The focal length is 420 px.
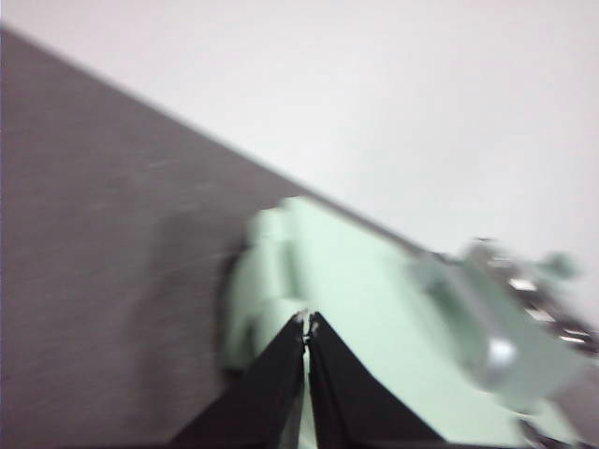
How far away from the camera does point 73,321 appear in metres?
0.273

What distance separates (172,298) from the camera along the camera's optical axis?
342 mm

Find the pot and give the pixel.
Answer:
(506, 318)

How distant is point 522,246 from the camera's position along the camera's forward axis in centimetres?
94.7

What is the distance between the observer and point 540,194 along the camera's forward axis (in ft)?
2.893

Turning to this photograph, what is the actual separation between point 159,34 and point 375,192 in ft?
1.482

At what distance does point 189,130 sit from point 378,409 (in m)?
0.678

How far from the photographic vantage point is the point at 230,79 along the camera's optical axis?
2.207 ft

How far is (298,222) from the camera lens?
379 mm

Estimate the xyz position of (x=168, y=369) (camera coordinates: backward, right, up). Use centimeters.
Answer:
(-28.5, -9.2, -9.6)

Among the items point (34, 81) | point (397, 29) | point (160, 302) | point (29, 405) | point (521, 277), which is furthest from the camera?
point (397, 29)

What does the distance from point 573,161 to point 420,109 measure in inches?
14.02

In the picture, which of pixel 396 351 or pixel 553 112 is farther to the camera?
pixel 553 112

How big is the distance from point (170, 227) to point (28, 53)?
380mm

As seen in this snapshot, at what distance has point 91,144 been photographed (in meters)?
0.474

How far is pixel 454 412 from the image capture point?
0.265 metres

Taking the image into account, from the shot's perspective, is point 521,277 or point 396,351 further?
point 521,277

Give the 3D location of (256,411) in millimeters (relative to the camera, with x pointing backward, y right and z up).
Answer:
(-74, -9, -32)
